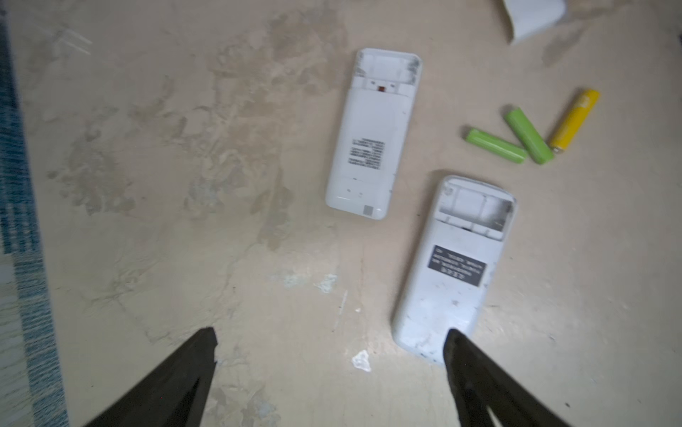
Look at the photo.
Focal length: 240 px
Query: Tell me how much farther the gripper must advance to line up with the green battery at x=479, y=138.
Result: Ignoring sideways offset, the green battery at x=479, y=138 is ahead of the fingertips along the tool axis by 122 mm.
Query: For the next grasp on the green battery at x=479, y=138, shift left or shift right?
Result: The green battery at x=479, y=138 is positioned to the gripper's right.
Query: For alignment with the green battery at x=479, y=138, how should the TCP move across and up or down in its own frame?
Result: Aligning the claw with the green battery at x=479, y=138 in gripper coordinates takes 120 mm right and 49 mm up.
